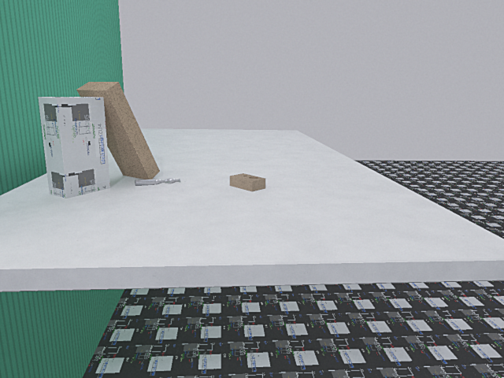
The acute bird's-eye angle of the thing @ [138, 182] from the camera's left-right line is 20°.
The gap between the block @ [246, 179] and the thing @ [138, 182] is 10.2 cm.
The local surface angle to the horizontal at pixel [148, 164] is 90°.
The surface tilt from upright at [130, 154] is 28°.
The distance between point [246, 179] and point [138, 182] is 21.5 cm.
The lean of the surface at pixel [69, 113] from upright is 0°.
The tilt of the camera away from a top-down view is 76°.
